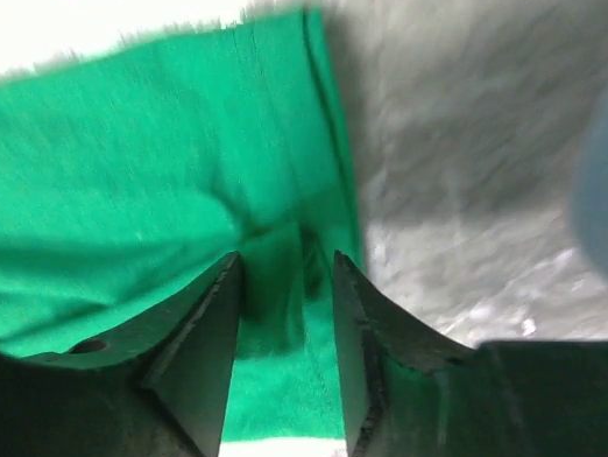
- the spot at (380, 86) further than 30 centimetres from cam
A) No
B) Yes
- A
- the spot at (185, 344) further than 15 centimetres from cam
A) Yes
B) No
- B
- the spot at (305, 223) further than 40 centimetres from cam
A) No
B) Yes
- A
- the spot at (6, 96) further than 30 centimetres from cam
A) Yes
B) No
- B
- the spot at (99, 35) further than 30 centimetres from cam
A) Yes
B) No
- B
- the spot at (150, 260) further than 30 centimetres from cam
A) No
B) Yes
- A
